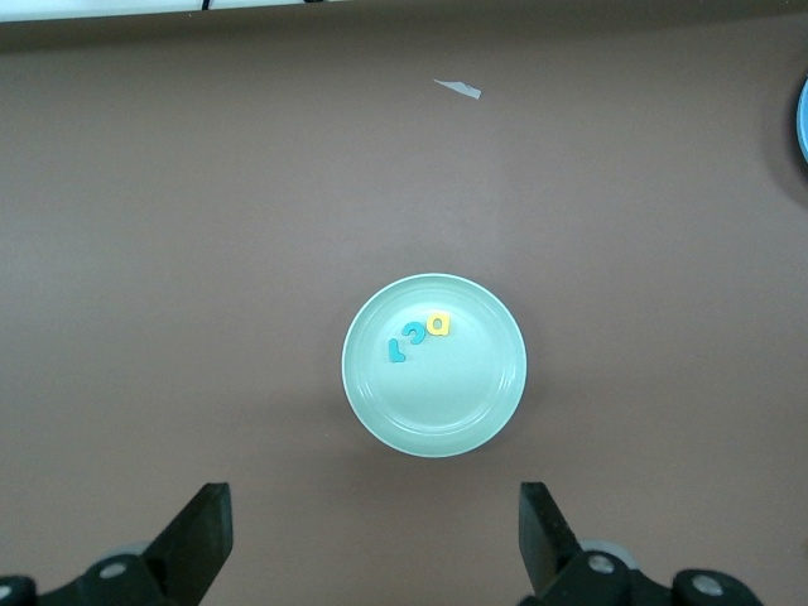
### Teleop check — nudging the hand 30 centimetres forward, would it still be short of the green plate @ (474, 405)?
Yes

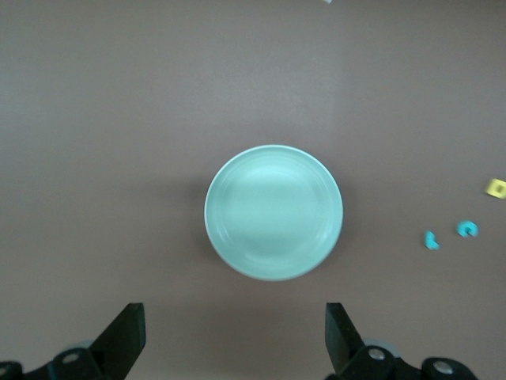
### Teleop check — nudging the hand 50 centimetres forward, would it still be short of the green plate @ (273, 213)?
No

